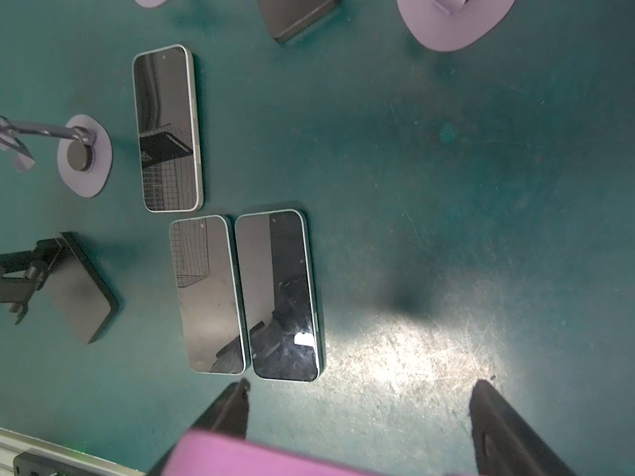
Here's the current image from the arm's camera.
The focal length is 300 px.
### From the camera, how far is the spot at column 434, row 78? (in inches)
It's about 8.4 in away.

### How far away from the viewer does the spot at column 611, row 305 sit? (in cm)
Looks like 17.7 cm.

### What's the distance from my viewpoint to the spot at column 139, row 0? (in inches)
Maybe 12.8 in.

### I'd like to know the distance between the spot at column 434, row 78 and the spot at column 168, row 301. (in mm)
330 mm

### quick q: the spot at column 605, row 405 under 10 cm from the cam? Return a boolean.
False

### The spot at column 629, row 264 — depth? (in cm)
Close to 17.1 cm.

